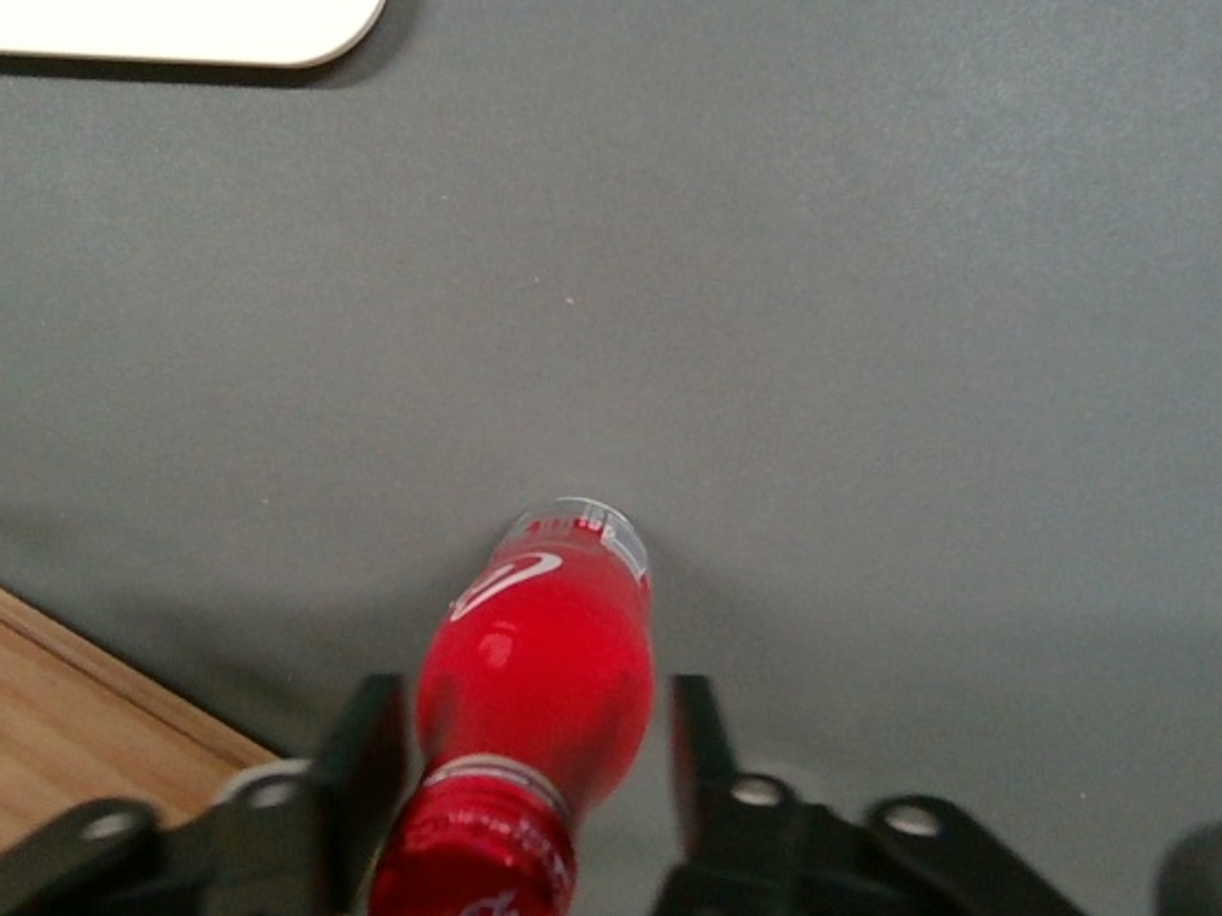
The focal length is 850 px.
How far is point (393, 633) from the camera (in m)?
0.301
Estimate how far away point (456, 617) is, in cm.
16.9
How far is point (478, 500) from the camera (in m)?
0.296
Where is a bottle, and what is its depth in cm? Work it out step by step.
Position in the image: (536, 668)
Opposite edges: (418, 711), (632, 761)
Size in pixels = √((632 - 418)² + (761 - 711)²) = 220 px
True size ≈ 4.0 cm
Depth = focal length · true size / size in pixels = 850 · 4.0 / 220 = 15.5 cm
